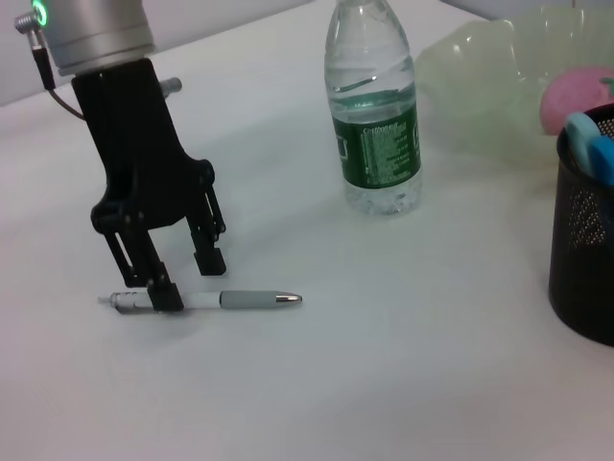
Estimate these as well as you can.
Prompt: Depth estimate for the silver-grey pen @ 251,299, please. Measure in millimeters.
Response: 384mm

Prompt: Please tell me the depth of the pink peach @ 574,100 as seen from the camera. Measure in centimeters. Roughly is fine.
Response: 42cm

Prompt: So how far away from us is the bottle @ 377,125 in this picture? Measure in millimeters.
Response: 385mm

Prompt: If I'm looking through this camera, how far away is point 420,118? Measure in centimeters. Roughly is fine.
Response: 54cm

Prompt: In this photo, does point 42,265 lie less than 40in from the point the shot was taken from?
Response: yes

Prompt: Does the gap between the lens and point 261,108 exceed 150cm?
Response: no

